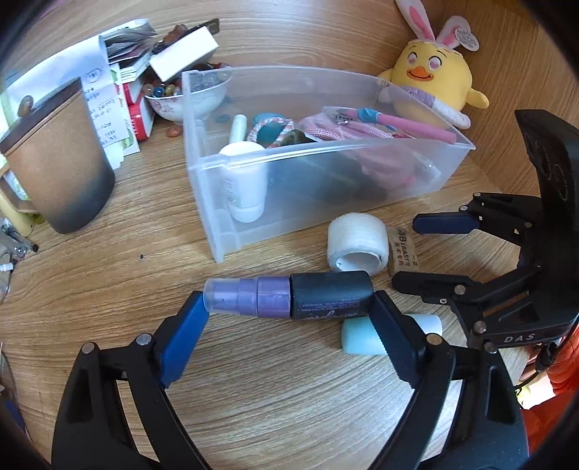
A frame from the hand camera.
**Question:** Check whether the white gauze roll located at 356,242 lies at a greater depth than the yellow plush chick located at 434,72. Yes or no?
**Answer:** No

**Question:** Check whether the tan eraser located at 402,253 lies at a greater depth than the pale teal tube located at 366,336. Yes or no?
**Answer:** Yes

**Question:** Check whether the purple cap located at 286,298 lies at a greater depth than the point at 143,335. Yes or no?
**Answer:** Yes

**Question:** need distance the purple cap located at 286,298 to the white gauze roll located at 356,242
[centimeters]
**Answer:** 4.9 cm

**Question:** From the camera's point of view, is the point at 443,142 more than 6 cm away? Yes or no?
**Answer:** Yes

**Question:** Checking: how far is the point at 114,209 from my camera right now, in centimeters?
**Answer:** 14.9 cm

